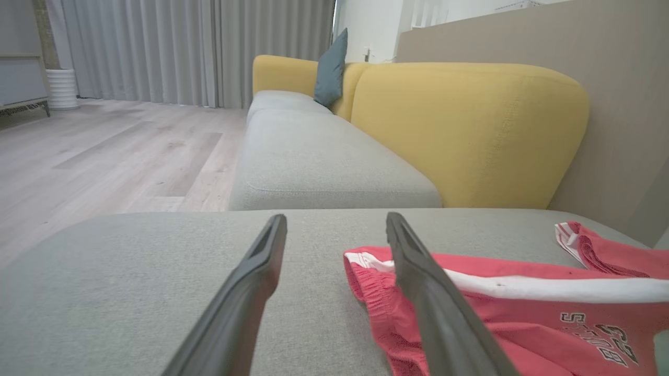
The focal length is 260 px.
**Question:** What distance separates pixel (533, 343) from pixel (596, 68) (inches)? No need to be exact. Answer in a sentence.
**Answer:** I'd say 33 in.

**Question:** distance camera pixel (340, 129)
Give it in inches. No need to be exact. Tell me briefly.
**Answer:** 44 in or so.

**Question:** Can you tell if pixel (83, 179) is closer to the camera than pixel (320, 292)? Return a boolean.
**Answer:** False

